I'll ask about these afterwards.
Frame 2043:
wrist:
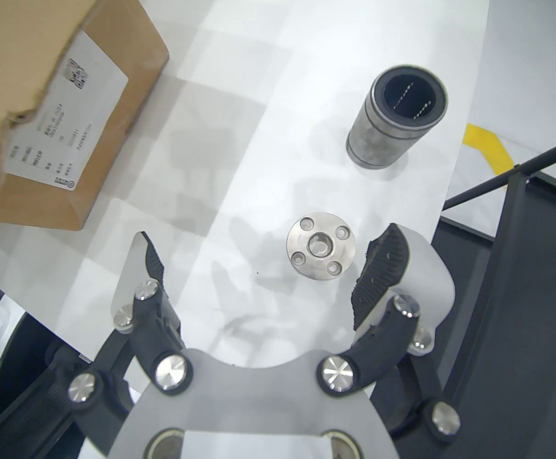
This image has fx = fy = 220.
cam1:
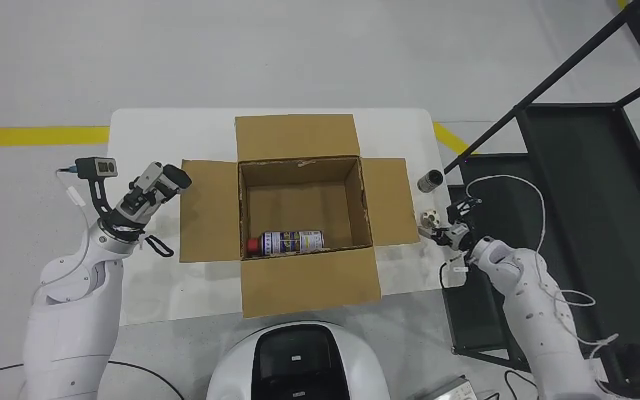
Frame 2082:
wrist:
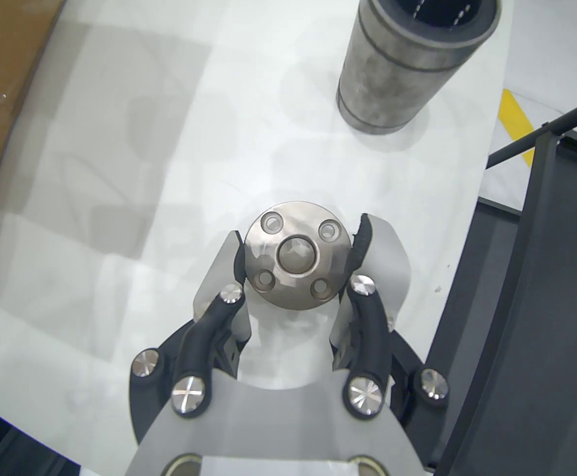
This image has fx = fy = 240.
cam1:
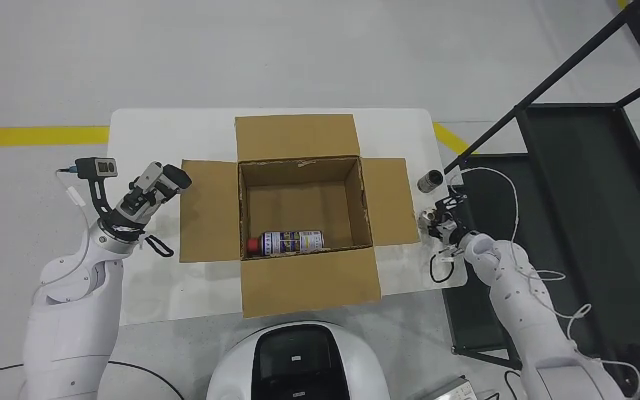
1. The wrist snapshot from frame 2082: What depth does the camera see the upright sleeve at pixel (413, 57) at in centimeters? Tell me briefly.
8.0 cm or so.
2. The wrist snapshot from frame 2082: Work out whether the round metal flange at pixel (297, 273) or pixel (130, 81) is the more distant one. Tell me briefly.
It's pixel (130, 81).
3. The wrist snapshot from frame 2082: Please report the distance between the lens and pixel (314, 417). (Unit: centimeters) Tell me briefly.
I'd estimate 5.5 cm.
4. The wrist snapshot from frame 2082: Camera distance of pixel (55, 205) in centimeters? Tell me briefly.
Somewhere near 15.7 cm.
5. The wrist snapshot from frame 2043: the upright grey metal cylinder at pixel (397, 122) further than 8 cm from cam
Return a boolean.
True
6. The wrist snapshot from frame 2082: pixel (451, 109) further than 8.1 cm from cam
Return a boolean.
True
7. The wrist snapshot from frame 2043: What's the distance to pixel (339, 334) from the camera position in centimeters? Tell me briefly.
19.7 cm.
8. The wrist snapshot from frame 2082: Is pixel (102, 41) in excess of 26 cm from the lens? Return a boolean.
False
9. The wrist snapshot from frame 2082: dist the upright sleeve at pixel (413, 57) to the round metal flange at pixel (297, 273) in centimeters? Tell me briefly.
Around 9.9 cm, point to point.
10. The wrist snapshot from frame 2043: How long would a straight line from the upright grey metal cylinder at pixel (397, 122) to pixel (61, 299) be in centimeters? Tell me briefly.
About 36.1 cm apart.
